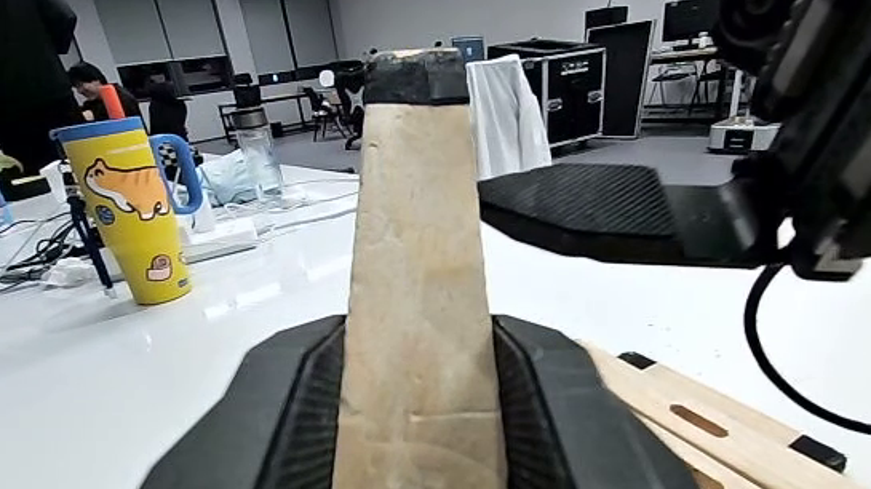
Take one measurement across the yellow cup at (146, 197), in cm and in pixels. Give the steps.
Physical span: about 20.4 cm
Edge pixels: (111, 120), (189, 288)
Span in pixels = sqrt((189 - 111)^2 + (288 - 120)^2) = 185 px
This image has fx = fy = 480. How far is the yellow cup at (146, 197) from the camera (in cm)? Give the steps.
Depth = focal length * physical span / span in pixels = 480 * 20.4 / 185 = 52.9 cm
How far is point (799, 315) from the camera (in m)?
0.382
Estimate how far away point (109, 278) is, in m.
0.587
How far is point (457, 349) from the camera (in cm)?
9.0
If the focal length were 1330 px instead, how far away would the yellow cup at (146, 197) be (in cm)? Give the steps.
Depth = focal length * physical span / span in pixels = 1330 * 20.4 / 185 = 146.7 cm
